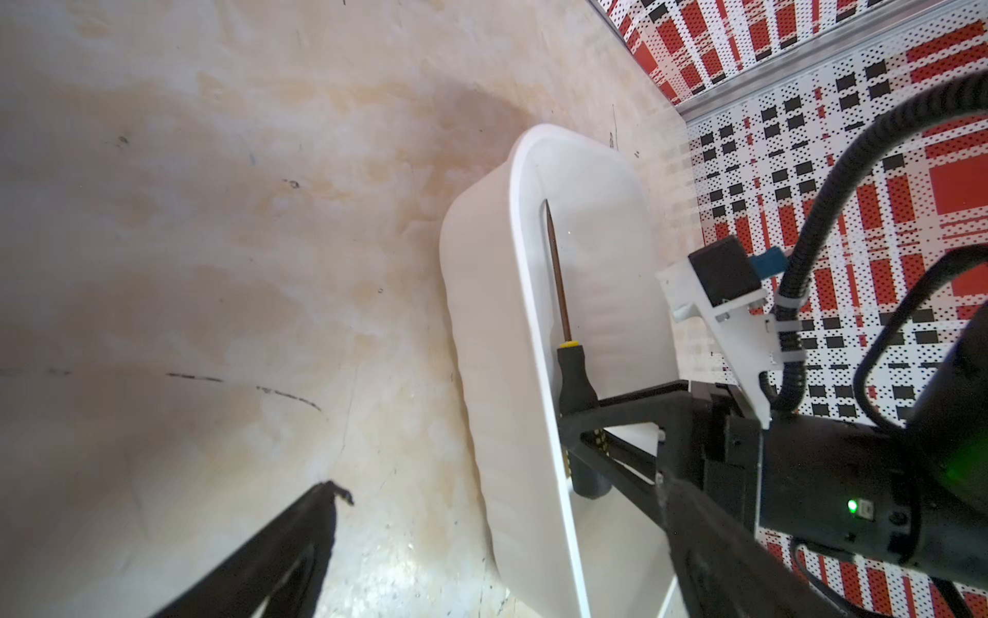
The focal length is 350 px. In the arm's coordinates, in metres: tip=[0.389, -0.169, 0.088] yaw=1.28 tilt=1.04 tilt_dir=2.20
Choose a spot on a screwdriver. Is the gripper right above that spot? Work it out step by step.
Screwdriver: pixel (578, 395)
Where the gripper would land: (359, 469)
Gap right in the picture ≈ 0.130 m
Gap up in the picture ≈ 0.033 m
Picture right, in the arm's axes = (cos(yaw), sin(yaw)) = (cos(1.28), sin(1.28)) = (0.287, 0.958)
Picture up, in the arm's axes = (-sin(yaw), cos(yaw)) = (-0.958, 0.287)
Move = gap right × picture right + gap up × picture up = 0.130 × (0.287, 0.958) + 0.033 × (-0.958, 0.287) = (0.006, 0.134) m
New position = tip + move = (0.389, -0.169) + (0.006, 0.134) = (0.395, -0.035) m
Length of the move = √(0.006² + 0.134²) = 0.134 m
Lined up (within 0.02 m)? 0.134 ≥ 0.02, so no
